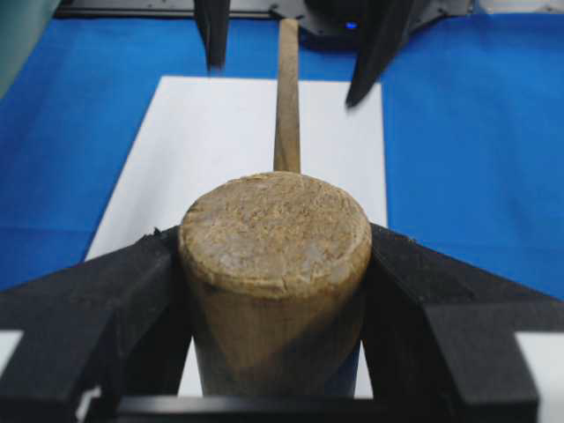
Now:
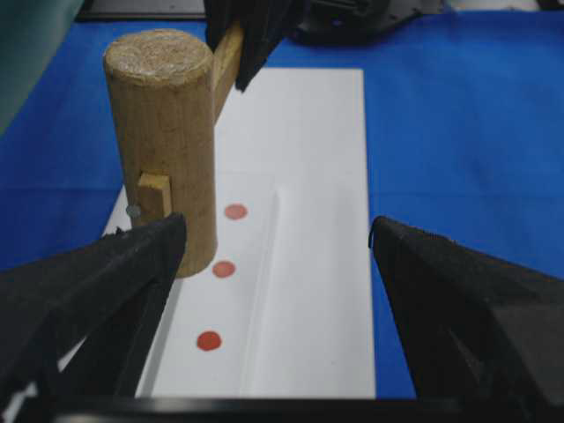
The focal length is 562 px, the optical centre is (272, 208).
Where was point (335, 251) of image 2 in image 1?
hidden
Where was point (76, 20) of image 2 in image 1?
[54, 17]
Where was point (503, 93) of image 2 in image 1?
[543, 113]
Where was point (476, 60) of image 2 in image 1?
[510, 71]
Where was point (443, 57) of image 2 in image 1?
[473, 67]
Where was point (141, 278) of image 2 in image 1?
on the gripper
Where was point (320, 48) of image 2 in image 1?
[331, 54]
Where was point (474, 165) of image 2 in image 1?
[513, 204]
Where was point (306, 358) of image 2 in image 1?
out of view
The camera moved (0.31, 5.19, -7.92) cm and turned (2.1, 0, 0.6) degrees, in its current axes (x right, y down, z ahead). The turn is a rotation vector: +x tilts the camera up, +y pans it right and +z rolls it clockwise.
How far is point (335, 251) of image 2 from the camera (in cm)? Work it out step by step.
In image 1: hidden, so can't triangulate
Estimated depth ≈ 44.6 cm
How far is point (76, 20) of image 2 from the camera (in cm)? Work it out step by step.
In image 1: (54, 17)
Lens distortion: small
Without the rotation = (54, 17) rotated by (-2.1, 0, -0.6) degrees = (55, 42)
Parallax in y = 42 - 20 = 22 px
Pixels from centre = 42 - 208 = -166 px
Depth = (focal length × move down - pixels from centre × move ahead) / parallax = (562 × 5.19 - (-166) × (-7.92)) / 22 = (2916.78 - 1314.72) / 22 = 1602.06 / 22 = 72.8 cm
